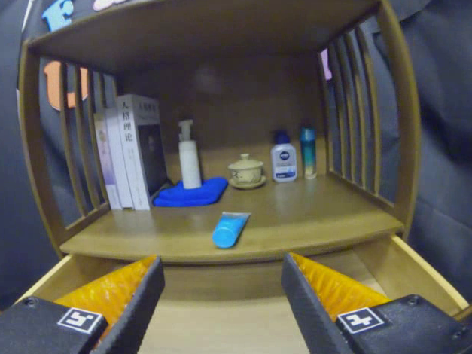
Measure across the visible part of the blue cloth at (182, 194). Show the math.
Physical size ≈ 15.3 cm
Opposite edges: (154, 199), (225, 188)
Size in pixels = √((225 − 154)² + (199 − 188)²) = 72 px
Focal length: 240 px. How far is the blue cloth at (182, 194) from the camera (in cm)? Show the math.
Depth = focal length × physical size ÷ size in pixels = 240 × 15.3 ÷ 72 = 51.0 cm
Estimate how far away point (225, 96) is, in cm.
58.9
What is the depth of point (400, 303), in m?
0.063
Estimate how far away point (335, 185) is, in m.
0.495
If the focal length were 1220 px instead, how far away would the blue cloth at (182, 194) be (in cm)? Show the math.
Depth = focal length × physical size ÷ size in pixels = 1220 × 15.3 ÷ 72 = 259.2 cm
